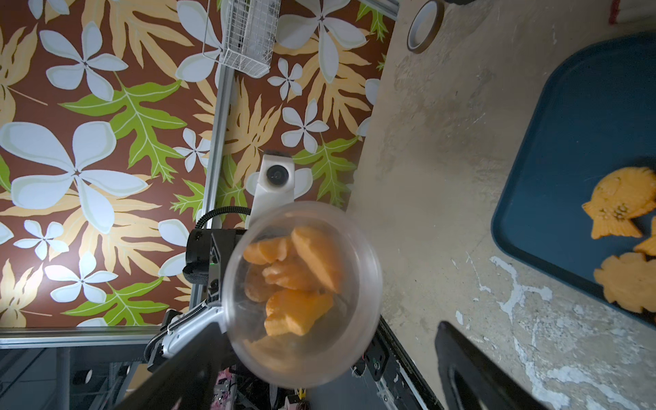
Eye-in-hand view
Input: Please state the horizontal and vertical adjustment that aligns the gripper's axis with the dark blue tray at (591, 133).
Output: 10.5 inches right, 1.7 inches up
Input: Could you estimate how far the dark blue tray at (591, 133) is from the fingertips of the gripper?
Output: 12.8 inches
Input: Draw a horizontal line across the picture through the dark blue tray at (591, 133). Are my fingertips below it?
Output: yes
